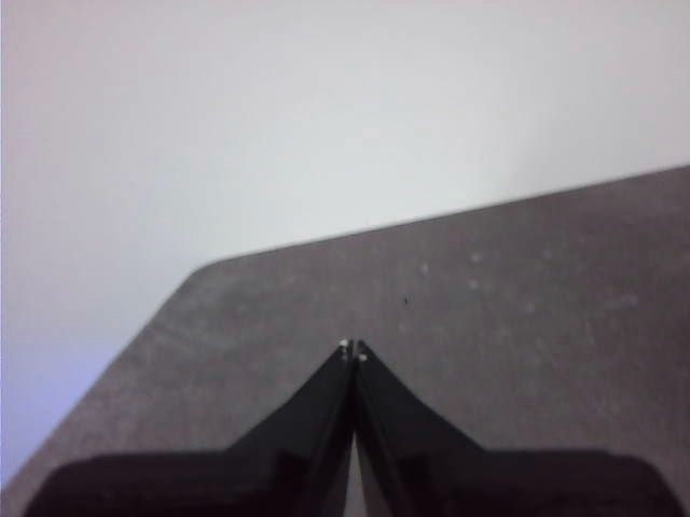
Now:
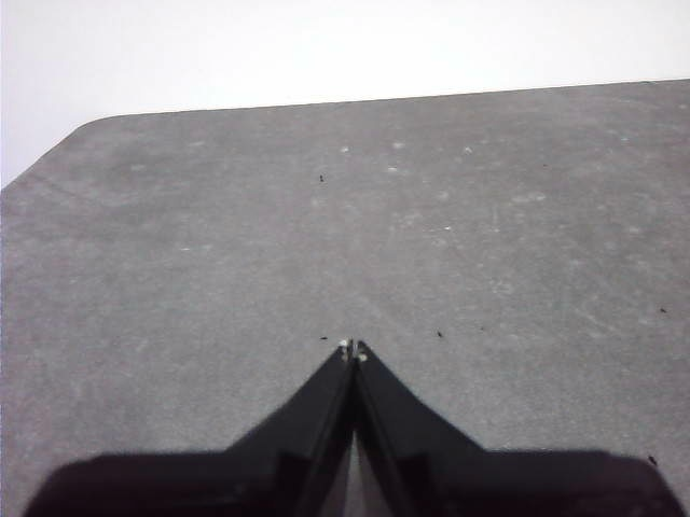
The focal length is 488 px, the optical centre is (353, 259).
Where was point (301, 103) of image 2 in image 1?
[379, 227]
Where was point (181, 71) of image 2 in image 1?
[273, 215]
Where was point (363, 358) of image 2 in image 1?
on the gripper
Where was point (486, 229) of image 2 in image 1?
[578, 340]
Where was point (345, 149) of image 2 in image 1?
[425, 267]
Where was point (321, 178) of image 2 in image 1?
[406, 300]
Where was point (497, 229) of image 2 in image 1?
[590, 339]
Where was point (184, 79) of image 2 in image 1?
[276, 221]
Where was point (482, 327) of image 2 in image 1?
hidden
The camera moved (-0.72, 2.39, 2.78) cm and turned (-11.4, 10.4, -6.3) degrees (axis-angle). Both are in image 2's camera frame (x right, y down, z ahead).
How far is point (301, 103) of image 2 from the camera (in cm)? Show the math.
In image 1: (379, 227)
Lens distortion: small
Without the rotation = (379, 227) rotated by (11.4, -10.4, 6.3) degrees = (298, 124)
Disparity in y = 124 - 103 = 21 px
Pixels from centre = 124 - 259 = -135 px
Depth = (focal length * move down - pixels from centre * move ahead) / disparity = (488 * 2.39 - (-135) * 2.78) / 21 = (1166.32 - (-375.3)) / 21 = 1541.62 / 21 = 73.4 cm
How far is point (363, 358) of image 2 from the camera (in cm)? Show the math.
In image 1: it moves with the camera, so can't triangulate
Depth by eye ~ 11.9 cm
